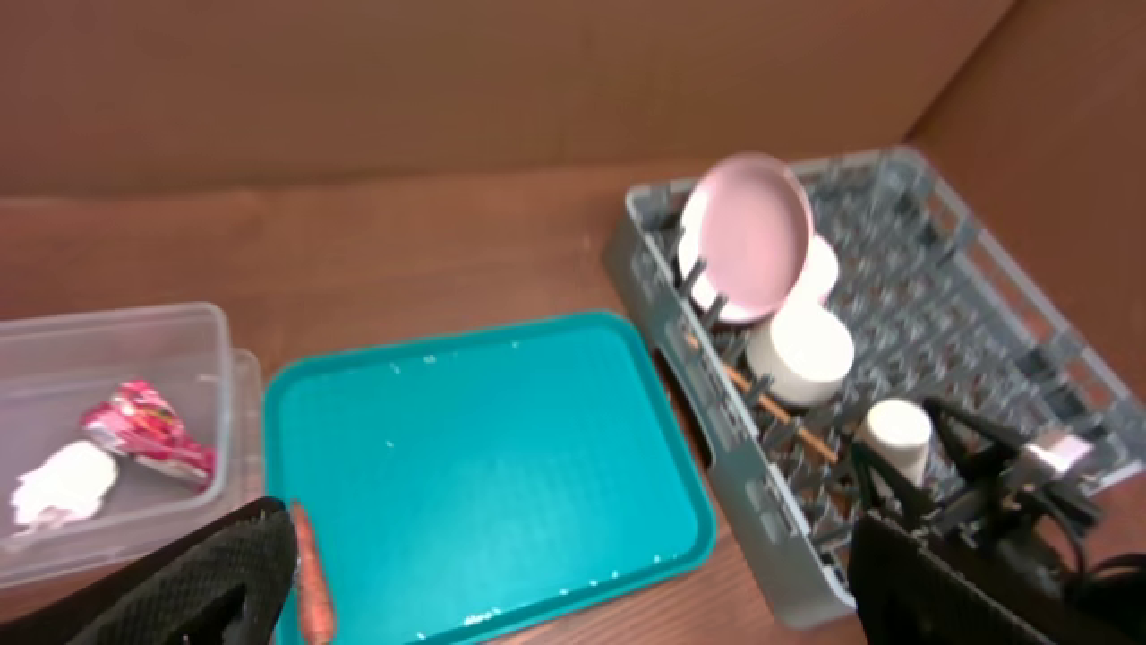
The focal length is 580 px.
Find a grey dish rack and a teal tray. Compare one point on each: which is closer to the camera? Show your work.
Grey dish rack: at (964, 337), depth: about 78.1 cm
Teal tray: at (478, 457), depth: about 59.2 cm
Depths: 59.2 < 78.1
Answer: teal tray
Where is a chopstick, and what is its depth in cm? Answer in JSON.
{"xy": [813, 441], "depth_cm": 63.7}
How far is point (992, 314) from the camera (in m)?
0.785
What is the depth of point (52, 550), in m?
0.467
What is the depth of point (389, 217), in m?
0.740
